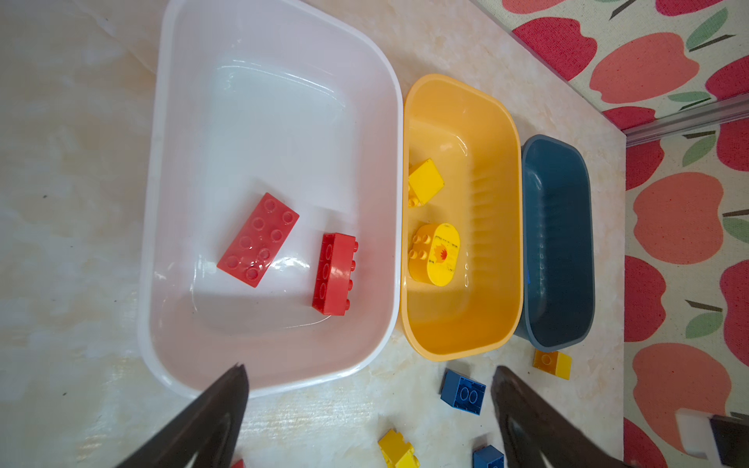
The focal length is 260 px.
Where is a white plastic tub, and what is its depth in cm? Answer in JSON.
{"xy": [279, 108], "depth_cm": 23.4}
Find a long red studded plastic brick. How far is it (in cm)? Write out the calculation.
Location: (248, 257)
Endpoints: (241, 229), (277, 252)
Apparent size = √((277 − 241)² + (252 − 229)²) = 43 px
True size ≈ 3.2 cm
Distance = focal length × true size / apparent size = 260 × 3.2 / 43 = 19.3 cm
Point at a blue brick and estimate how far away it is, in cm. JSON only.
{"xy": [461, 390], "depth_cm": 29.7}
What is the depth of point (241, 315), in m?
0.212
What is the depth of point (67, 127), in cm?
17.2
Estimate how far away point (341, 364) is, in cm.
19.0
